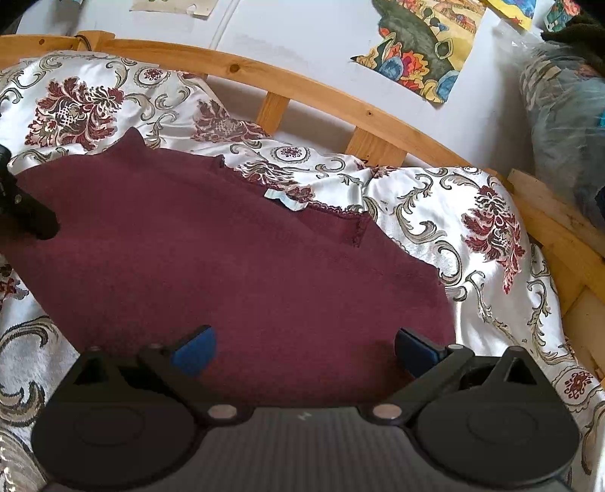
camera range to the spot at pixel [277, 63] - 49 centimetres
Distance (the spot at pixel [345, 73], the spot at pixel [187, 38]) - 38 centimetres
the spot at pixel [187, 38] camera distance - 45 centimetres
